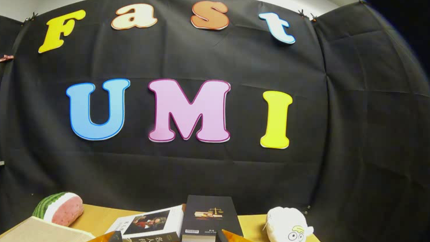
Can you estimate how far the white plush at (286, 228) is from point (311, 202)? 0.650 m
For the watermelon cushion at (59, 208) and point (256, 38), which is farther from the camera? point (256, 38)
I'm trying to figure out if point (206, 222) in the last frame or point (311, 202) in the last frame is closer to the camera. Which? point (206, 222) in the last frame
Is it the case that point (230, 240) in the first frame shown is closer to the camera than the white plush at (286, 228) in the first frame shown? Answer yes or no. yes
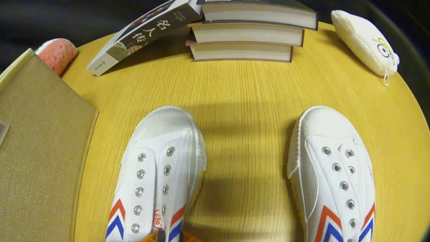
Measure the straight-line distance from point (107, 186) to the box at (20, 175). 0.116 m
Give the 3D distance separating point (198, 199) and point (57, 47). 0.611 m
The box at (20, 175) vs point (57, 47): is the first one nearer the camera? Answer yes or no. yes
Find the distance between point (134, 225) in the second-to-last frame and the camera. 0.447 m
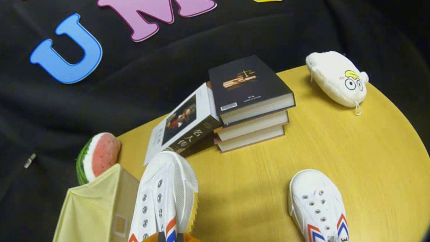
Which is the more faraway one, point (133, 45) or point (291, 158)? point (133, 45)
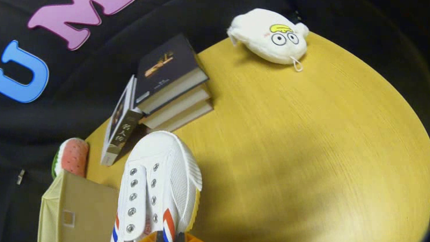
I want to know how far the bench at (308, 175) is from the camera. 0.244 m
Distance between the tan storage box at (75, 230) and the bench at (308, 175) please 0.425 m
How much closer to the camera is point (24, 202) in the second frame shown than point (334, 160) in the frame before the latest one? 0.231 m
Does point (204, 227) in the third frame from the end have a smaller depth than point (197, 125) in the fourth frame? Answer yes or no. yes
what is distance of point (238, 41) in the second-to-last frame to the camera 0.726 m
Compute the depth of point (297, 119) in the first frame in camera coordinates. 0.946 m
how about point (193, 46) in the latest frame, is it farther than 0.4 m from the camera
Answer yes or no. yes
